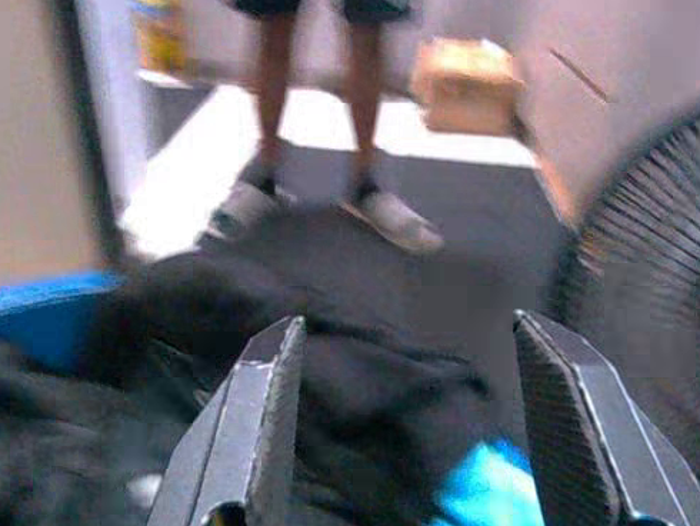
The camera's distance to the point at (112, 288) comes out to 27.6 cm.
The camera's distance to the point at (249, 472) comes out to 7.1 cm.
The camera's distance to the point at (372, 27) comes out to 114.1 cm.
